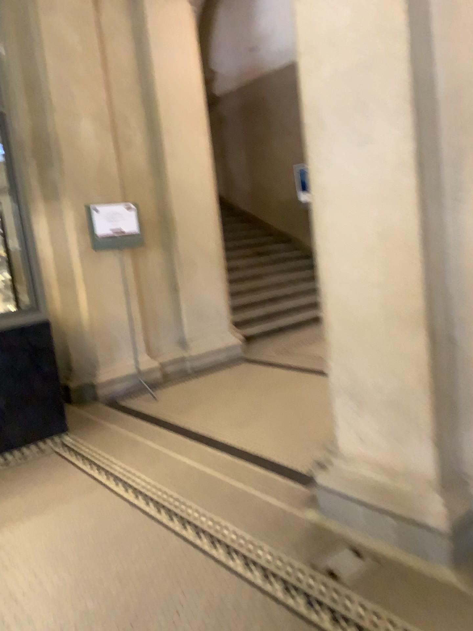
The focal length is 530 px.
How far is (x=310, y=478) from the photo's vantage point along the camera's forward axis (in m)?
3.00

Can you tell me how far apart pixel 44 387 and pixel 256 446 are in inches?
68.7

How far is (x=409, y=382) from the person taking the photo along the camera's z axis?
7.07 ft

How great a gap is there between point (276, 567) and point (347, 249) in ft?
4.54

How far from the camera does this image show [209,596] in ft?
6.90

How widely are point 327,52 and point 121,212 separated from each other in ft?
9.79

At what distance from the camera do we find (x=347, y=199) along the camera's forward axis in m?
2.21

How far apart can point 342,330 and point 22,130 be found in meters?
3.04

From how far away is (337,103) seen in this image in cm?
216

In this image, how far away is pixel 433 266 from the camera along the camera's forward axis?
2.04 metres

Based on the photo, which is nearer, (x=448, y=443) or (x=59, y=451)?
(x=448, y=443)

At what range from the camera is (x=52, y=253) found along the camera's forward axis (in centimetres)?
489

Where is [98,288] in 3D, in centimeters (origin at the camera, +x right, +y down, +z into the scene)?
(-131, -24, 498)

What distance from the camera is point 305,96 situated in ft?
7.52

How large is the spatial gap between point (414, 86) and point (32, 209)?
3.14 meters

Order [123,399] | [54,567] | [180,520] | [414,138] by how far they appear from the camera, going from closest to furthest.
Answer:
[414,138], [54,567], [180,520], [123,399]

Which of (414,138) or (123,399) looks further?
(123,399)

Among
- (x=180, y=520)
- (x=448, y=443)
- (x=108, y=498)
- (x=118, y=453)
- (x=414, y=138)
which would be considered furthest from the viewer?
(x=118, y=453)

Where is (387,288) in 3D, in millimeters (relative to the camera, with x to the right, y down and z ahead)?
(606, -102, 2143)

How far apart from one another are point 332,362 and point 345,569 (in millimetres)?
870

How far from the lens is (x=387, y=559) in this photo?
220 cm

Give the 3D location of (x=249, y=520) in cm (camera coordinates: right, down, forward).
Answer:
(6, 103, 264)

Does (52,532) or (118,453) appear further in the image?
(118,453)
